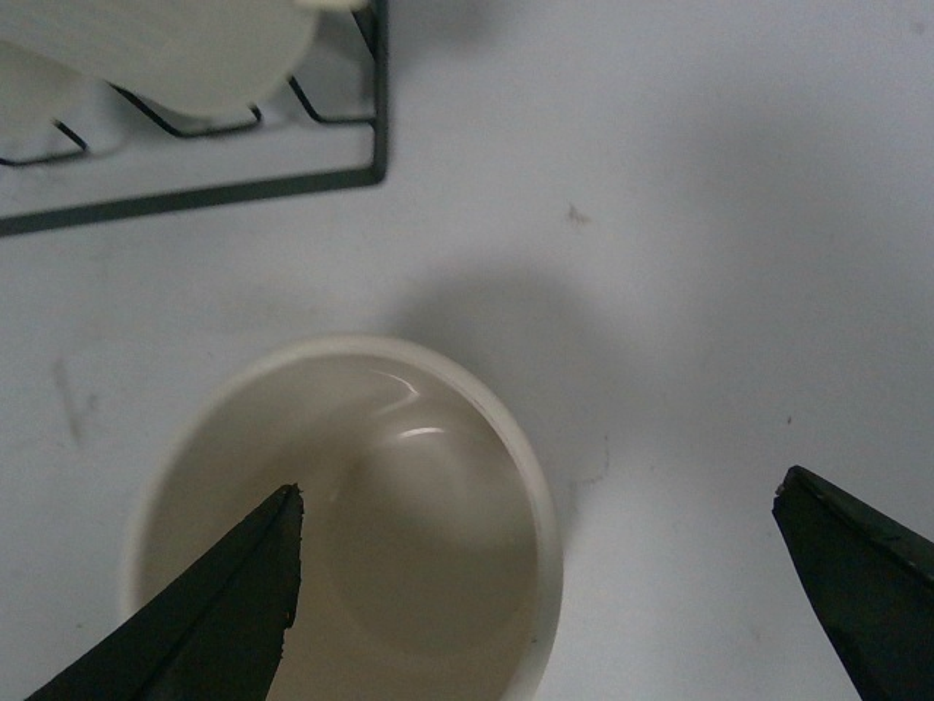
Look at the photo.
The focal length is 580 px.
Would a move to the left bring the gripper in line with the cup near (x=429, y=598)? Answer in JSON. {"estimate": true}
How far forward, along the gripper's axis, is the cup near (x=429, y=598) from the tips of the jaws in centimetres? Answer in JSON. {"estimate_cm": 5.2}
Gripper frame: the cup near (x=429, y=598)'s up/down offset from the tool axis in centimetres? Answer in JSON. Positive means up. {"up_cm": -9.8}
